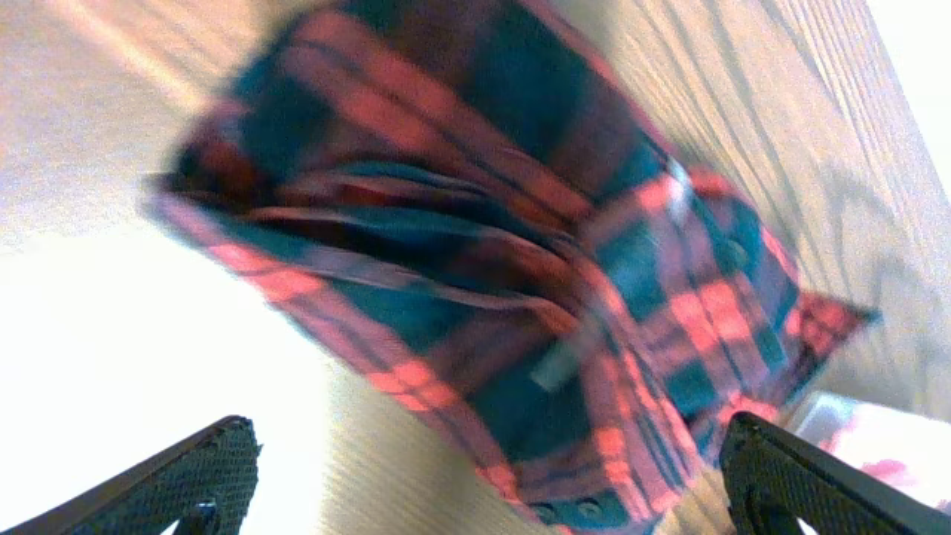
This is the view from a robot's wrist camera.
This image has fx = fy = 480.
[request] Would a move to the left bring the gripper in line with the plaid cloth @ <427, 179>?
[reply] yes
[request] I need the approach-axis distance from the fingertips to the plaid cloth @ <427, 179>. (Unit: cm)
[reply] about 11.2 centimeters
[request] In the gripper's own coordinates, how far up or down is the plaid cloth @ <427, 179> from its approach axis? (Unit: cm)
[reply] up 2.1 centimeters
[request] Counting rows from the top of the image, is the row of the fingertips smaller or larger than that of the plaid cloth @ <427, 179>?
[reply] larger
